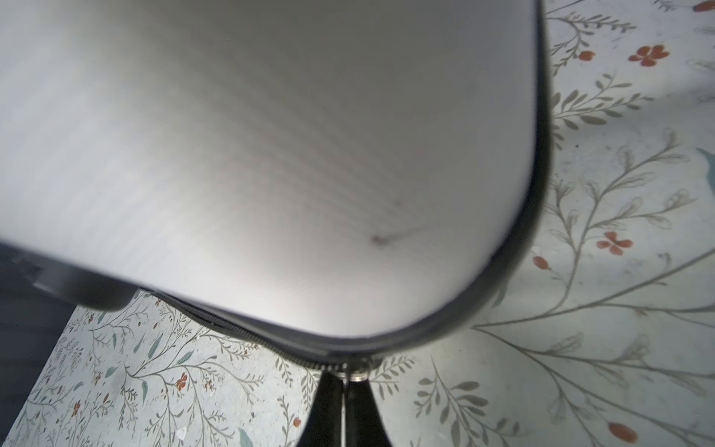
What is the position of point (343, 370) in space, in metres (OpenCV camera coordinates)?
(0.000, 0.045, 0.079)

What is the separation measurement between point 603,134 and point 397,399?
198 mm

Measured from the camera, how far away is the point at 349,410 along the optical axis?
65mm

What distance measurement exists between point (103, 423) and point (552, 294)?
0.482 meters

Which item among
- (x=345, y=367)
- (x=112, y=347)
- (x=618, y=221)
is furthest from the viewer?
(x=112, y=347)

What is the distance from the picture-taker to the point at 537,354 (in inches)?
5.06

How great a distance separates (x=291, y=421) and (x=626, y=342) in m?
0.200

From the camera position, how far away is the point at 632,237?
0.128 meters

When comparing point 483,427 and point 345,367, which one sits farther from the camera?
point 483,427

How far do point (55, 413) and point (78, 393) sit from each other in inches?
2.51

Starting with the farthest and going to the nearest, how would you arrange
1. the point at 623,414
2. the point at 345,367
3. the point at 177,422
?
1. the point at 177,422
2. the point at 623,414
3. the point at 345,367

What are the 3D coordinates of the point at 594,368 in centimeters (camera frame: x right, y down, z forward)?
(11.6, 6.6, 11.6)

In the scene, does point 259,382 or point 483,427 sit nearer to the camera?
point 483,427

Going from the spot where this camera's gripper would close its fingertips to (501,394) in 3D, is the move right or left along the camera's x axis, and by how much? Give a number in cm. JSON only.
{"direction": "right", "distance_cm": 8.2}

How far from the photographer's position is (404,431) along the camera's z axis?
0.474 ft

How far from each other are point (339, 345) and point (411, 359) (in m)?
0.095

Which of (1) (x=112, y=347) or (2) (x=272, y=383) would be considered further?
(1) (x=112, y=347)

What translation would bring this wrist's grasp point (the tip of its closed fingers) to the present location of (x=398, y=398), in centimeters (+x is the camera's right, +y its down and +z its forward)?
(3.4, 5.3, 5.9)

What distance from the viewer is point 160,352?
0.305m

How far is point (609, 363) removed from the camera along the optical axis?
0.376 ft

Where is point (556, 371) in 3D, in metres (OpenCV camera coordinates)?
(0.104, 0.070, 0.122)

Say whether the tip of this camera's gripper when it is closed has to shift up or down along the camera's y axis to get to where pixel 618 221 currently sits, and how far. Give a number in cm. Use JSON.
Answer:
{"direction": "up", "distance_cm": 4.9}

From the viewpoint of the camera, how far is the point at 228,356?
9.55 inches

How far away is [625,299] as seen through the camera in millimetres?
120

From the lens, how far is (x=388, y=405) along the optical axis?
15.4 cm

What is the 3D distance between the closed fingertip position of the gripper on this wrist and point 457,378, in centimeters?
8.8

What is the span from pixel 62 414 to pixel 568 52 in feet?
2.375
